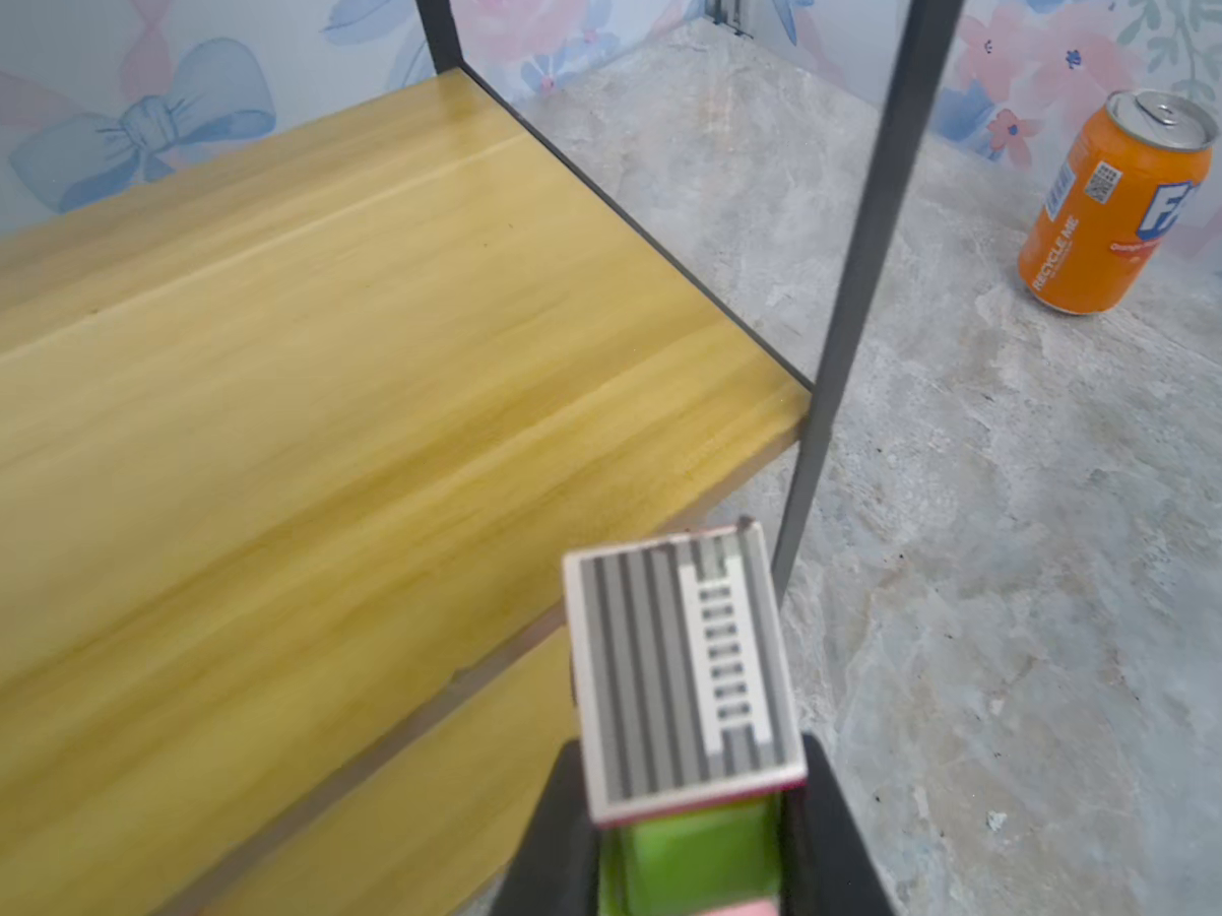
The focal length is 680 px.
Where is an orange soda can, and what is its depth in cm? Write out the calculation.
Pixel: (1142, 151)
Opposite edges: (1064, 165), (1164, 233)
Size in pixels = √((1164 - 1064)² + (233 - 165)²) = 121 px
Actual size ≈ 6.4 cm
Depth = focal length × actual size / size in pixels = 680 × 6.4 / 121 = 36.0 cm
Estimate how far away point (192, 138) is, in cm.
43.7
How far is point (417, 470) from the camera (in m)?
0.164
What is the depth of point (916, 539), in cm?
34.9
